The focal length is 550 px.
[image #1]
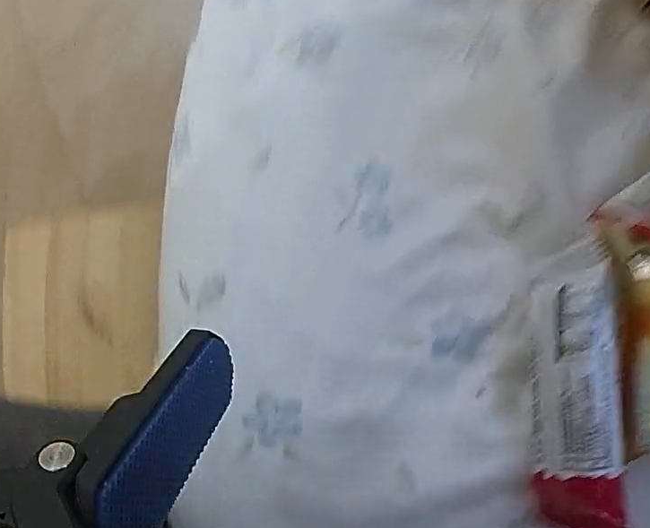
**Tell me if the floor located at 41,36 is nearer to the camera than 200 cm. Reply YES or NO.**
YES

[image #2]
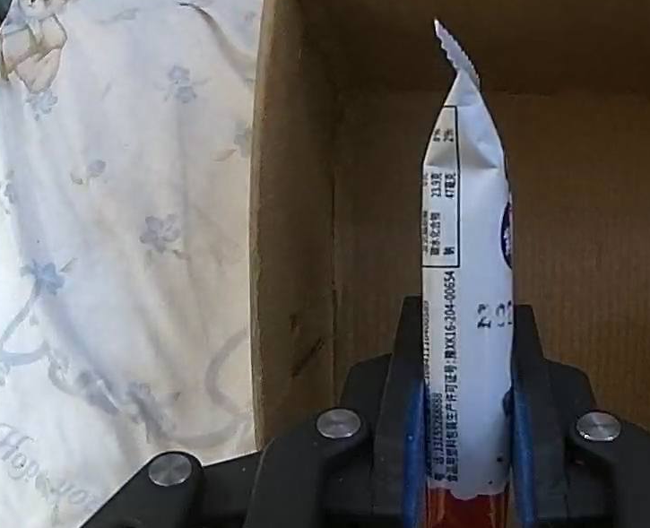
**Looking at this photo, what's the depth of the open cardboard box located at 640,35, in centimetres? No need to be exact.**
13 cm

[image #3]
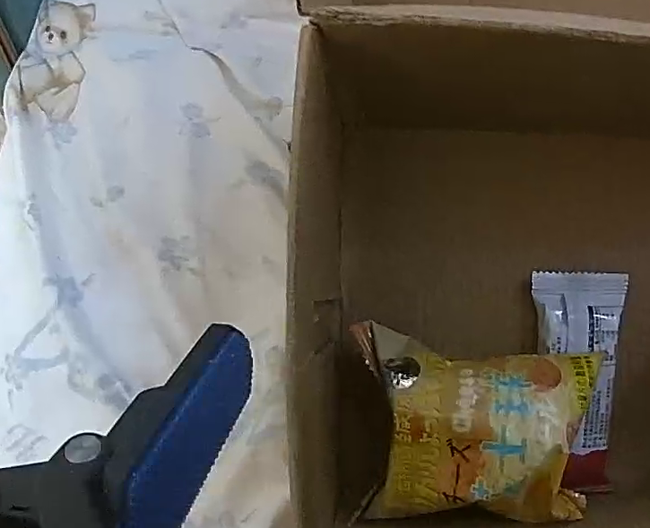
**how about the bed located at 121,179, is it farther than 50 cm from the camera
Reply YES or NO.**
NO

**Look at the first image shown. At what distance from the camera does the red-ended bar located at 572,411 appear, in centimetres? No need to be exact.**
16 cm

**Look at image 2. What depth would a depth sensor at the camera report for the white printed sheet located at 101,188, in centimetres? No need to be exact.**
29 cm

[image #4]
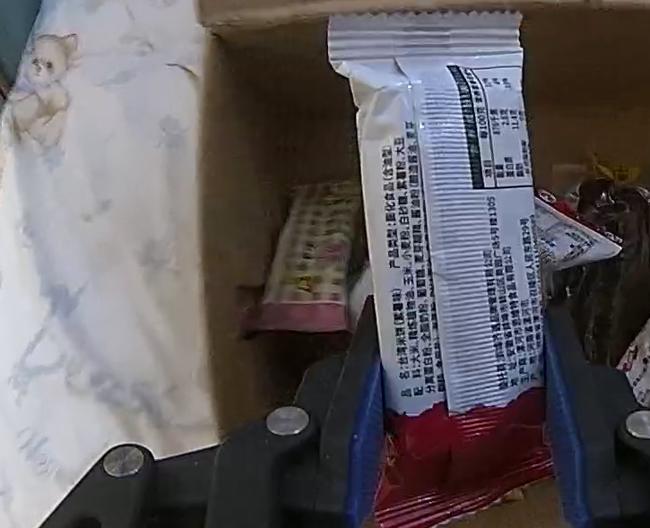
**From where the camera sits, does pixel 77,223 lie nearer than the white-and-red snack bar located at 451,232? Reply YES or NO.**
NO

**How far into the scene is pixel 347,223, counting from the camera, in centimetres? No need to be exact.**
23 cm

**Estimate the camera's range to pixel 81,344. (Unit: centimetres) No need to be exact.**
30 cm

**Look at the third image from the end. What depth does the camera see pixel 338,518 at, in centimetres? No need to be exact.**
7 cm

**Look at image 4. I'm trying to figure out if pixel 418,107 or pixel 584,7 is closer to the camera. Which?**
pixel 418,107

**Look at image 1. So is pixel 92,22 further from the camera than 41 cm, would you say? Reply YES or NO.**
YES

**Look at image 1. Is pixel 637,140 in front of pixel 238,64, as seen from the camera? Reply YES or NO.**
YES

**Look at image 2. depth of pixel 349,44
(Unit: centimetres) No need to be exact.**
15 cm

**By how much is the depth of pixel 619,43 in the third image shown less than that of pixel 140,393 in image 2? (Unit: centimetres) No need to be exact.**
10 cm

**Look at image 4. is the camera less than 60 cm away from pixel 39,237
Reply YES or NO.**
YES

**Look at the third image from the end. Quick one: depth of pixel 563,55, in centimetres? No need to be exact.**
15 cm

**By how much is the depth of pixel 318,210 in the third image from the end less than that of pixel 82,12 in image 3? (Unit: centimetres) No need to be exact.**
22 cm

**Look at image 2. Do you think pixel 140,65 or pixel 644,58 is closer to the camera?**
pixel 644,58

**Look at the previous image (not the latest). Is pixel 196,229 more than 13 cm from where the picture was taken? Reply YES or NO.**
YES

